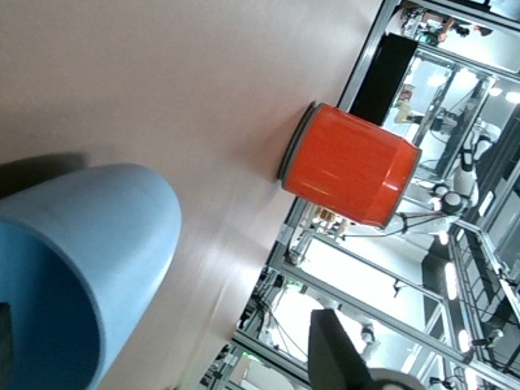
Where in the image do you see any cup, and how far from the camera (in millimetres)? x=53, y=282, 223 mm
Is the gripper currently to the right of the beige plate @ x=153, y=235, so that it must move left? Can't see any beige plate.
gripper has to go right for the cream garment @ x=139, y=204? No cream garment visible.
